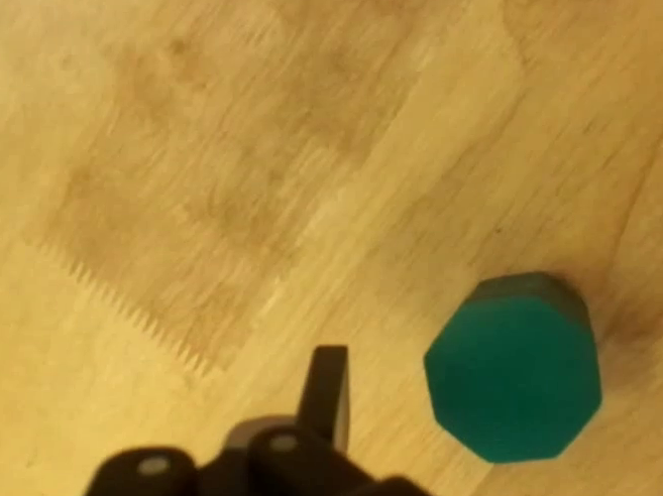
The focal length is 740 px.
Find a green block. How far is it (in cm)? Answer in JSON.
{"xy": [511, 359], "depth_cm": 15.6}
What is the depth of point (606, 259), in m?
0.19
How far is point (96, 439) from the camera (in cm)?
23.2
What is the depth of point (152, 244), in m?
0.22
